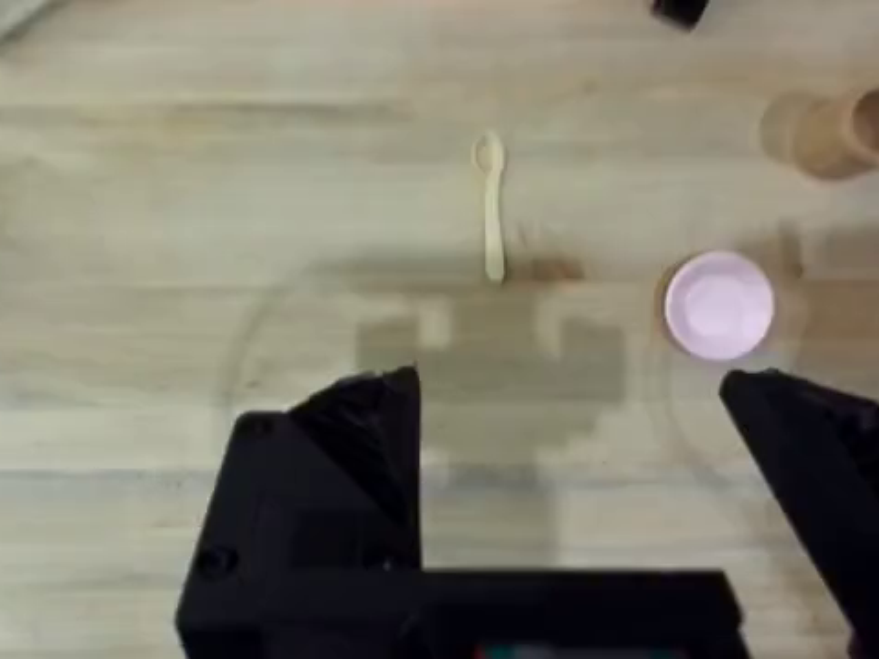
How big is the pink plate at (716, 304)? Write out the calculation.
Actual size ≈ 7.9 cm
Opposite edges: (719, 251), (719, 359)
Size in pixels = 359 - 251 = 108 px
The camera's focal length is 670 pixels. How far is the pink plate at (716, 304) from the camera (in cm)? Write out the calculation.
Distance from the camera = focal length * actual size / size in pixels = 670 * 7.9 / 108 = 49.0 cm
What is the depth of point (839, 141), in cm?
44.8
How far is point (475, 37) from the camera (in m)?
0.49
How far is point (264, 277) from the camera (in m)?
0.49
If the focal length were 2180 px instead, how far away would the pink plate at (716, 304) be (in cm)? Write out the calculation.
Distance from the camera = focal length * actual size / size in pixels = 2180 * 7.9 / 108 = 159.5 cm
